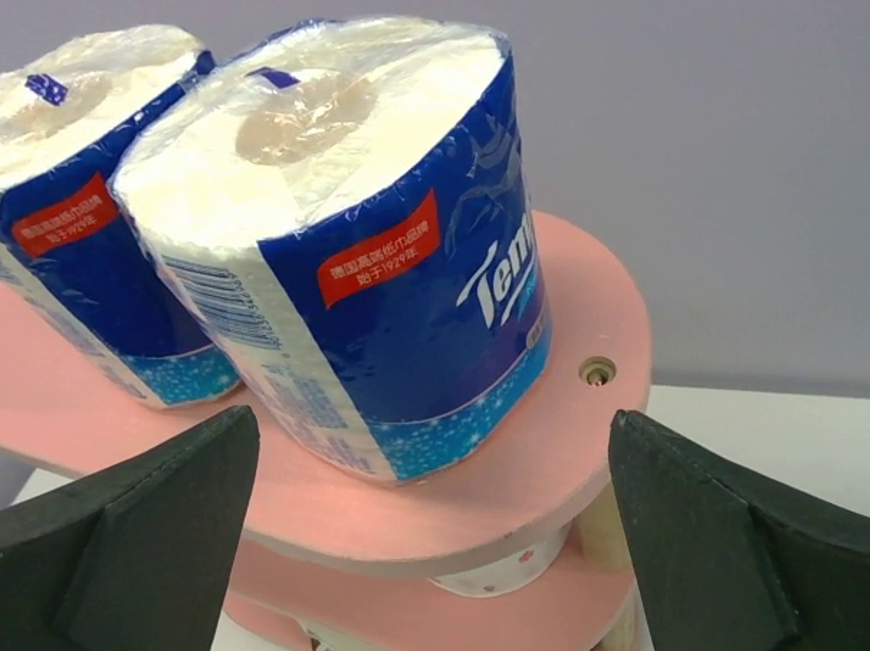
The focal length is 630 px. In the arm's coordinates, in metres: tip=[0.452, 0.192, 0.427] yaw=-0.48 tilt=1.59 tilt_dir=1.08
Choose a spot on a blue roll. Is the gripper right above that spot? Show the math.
Blue roll: pixel (15, 158)
Where the gripper would land: (481, 535)
Offset right in the image ≈ -0.116 m
Offset up in the image ≈ 0.078 m
Image right, in the arm's axes = (cos(yaw), sin(yaw)) = (cos(-0.48), sin(-0.48)) = (0.887, -0.462)
Image up, in the arm's axes = (-sin(yaw), cos(yaw)) = (0.462, 0.887)
Move = offset right × image right + offset up × image up = -0.116 × (0.887, -0.462) + 0.078 × (0.462, 0.887) = (-0.067, 0.123) m
Target = tip + move = (0.452, 0.192) + (-0.067, 0.123) = (0.385, 0.315) m
Distance to move = √((-0.067)² + 0.123²) = 0.140 m
Lined up (within 0.02 m)? 0.140 ≥ 0.02, so no
